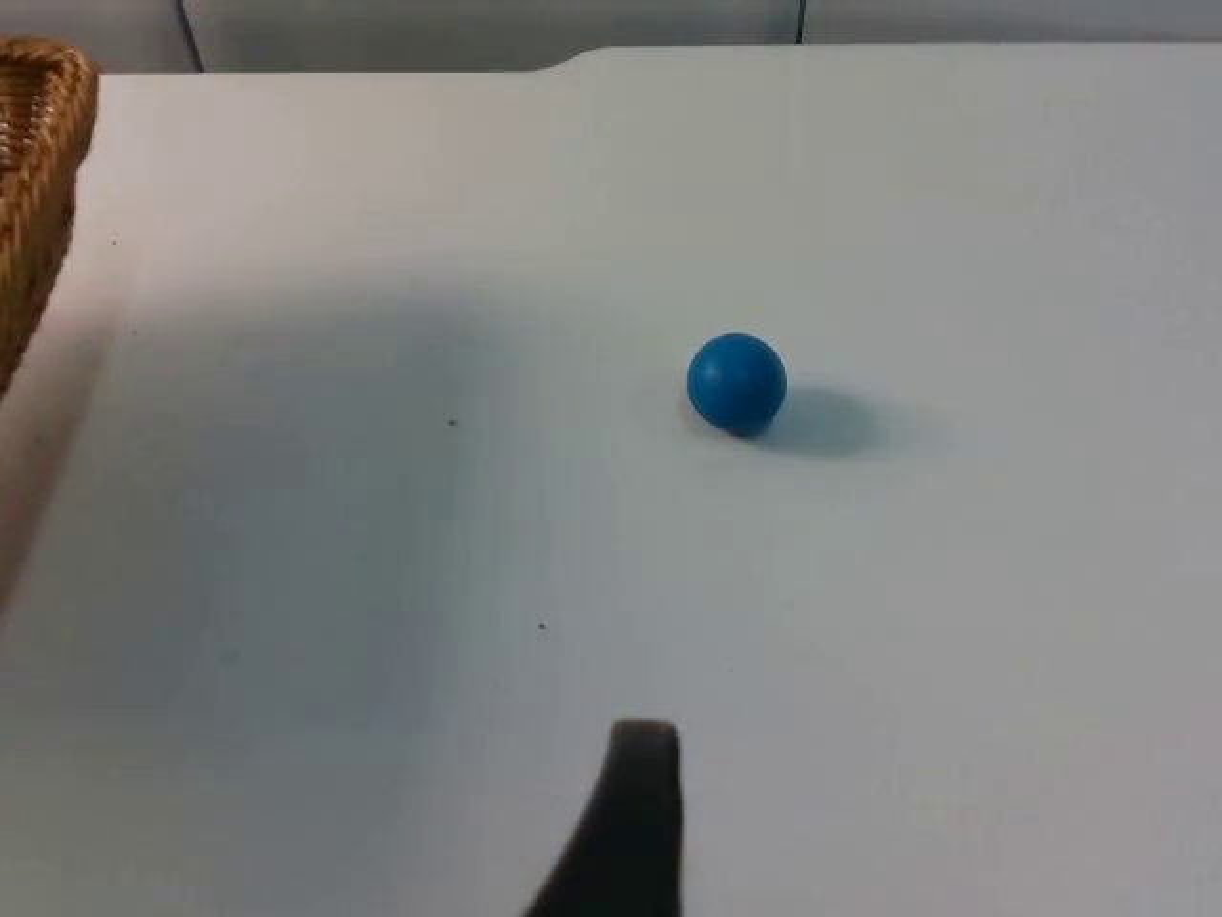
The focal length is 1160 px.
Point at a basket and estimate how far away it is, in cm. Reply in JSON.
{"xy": [37, 191], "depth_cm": 44.1}
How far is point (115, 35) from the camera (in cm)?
78.9
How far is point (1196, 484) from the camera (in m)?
0.500
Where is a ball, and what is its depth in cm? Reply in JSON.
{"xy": [739, 383], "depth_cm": 50.0}
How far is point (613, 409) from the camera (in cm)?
54.2
